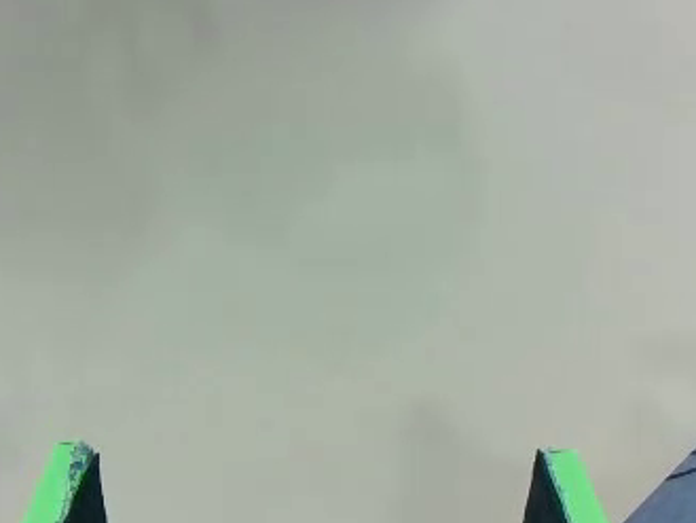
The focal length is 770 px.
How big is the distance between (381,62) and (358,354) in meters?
0.130

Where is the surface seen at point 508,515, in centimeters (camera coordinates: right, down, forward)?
(7.1, 11.0, 31.5)

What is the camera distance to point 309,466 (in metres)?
0.312

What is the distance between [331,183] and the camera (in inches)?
12.90

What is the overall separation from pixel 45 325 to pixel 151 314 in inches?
1.87

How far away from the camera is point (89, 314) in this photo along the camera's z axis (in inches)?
12.30

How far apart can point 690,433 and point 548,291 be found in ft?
0.320

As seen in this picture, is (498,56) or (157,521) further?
(498,56)

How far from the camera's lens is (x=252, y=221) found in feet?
1.060

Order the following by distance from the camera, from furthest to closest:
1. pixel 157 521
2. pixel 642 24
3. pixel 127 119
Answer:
1. pixel 642 24
2. pixel 127 119
3. pixel 157 521

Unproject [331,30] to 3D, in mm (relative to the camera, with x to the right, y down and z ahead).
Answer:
(-7, -105, 337)

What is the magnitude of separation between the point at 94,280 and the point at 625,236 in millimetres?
237

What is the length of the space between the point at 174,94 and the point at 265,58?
0.144ft

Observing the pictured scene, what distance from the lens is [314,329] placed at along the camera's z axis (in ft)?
1.047

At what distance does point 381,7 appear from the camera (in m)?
0.340

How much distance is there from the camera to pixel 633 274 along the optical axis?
0.333 metres

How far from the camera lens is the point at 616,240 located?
0.334 meters

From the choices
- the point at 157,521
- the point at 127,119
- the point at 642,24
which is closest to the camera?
the point at 157,521

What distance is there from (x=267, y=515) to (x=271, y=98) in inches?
7.08

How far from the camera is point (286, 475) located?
0.310m

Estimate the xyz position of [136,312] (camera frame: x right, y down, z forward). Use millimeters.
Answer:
(-89, 22, 314)
